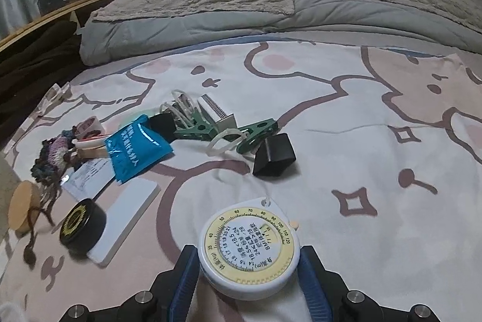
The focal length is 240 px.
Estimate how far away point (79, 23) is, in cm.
61.5
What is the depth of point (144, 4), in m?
0.54
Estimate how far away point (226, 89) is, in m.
0.29
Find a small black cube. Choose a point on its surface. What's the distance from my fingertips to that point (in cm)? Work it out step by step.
Where the fingertips would meet: pixel (251, 255), depth ≈ 12.9 cm
Small black cube: pixel (276, 155), depth ≈ 16.9 cm
Forward = object depth - fingertip depth = 16.9 - 12.9 = 4.0 cm
Right of the fingertips ≈ 1.8 cm
Down from the fingertips ≈ -6.1 cm
Total distance = √(forward² + right² + down²) = √(4.0² + 1.8² + (-6.1)²) = 7.5 cm
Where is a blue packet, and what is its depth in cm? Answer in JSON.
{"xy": [134, 148], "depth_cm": 21.0}
